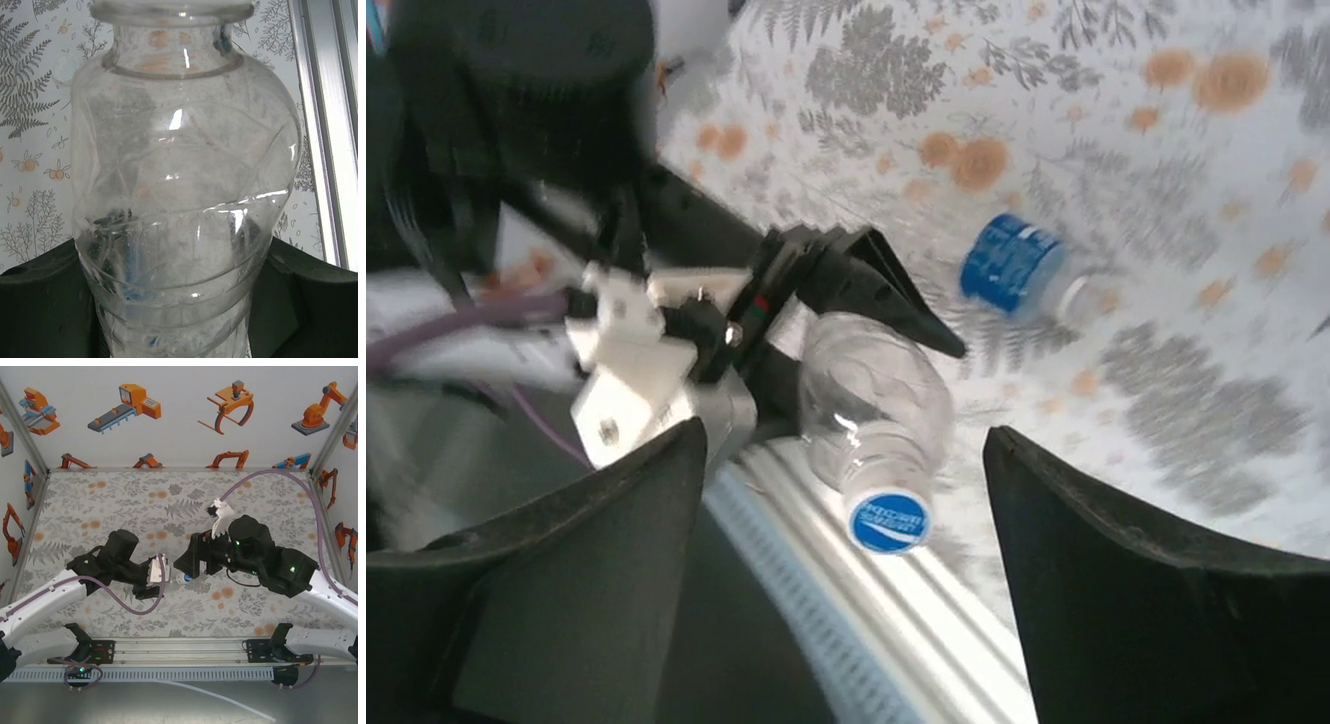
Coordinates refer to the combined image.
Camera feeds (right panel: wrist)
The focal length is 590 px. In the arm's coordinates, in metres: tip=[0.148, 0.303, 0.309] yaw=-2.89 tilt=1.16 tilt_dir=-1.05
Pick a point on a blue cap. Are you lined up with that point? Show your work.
Blue cap: at (887, 520)
Going straight down, the gripper lands at: (1083, 469)
Error right in the image: about -0.012 m
Error up in the image: about -0.024 m
Image right, in the arm's axes = (cos(yaw), sin(yaw)) = (cos(-2.89), sin(-2.89)) = (-0.969, -0.249)
Image up, in the arm's axes = (-sin(yaw), cos(yaw)) = (0.249, -0.969)
Move = error right * image right + error up * image up = -0.012 * (-0.969, -0.249) + (-0.024) * (0.249, -0.969) = (0.006, 0.026) m
New position = tip + move = (0.148, 0.303) + (0.006, 0.026) = (0.154, 0.329) m
Distance to move = sqrt(0.006^2 + 0.026^2) = 0.027 m
Lined up (within 0.02 m)? 0.027 >= 0.02, so no
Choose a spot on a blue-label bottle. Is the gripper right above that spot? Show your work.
Blue-label bottle: at (1017, 266)
Going straight down, the gripper lands at: (1083, 469)
Error right in the image: about -0.019 m
Error up in the image: about 0.127 m
Image right, in the arm's axes = (cos(yaw), sin(yaw)) = (cos(-2.89), sin(-2.89)) = (-0.969, -0.249)
Image up, in the arm's axes = (-sin(yaw), cos(yaw)) = (0.249, -0.969)
Move = error right * image right + error up * image up = -0.019 * (-0.969, -0.249) + 0.127 * (0.249, -0.969) = (0.050, -0.118) m
New position = tip + move = (0.148, 0.303) + (0.050, -0.118) = (0.198, 0.185) m
Distance to move = sqrt(0.050^2 + (-0.118)^2) = 0.128 m
Lined up (within 0.02 m)? 0.128 >= 0.02, so no
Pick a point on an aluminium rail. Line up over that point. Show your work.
Aluminium rail: at (863, 633)
Going straight down, the gripper lands at: (1083, 469)
Error right in the image: about -0.171 m
Error up in the image: about -0.123 m
Image right, in the arm's axes = (cos(yaw), sin(yaw)) = (cos(-2.89), sin(-2.89)) = (-0.969, -0.249)
Image up, in the arm's axes = (-sin(yaw), cos(yaw)) = (0.249, -0.969)
Move = error right * image right + error up * image up = -0.171 * (-0.969, -0.249) + (-0.123) * (0.249, -0.969) = (0.135, 0.162) m
New position = tip + move = (0.148, 0.303) + (0.135, 0.162) = (0.283, 0.465) m
Distance to move = sqrt(0.135^2 + 0.162^2) = 0.211 m
Lined up already (within 0.02 m)? 0.211 >= 0.02, so no
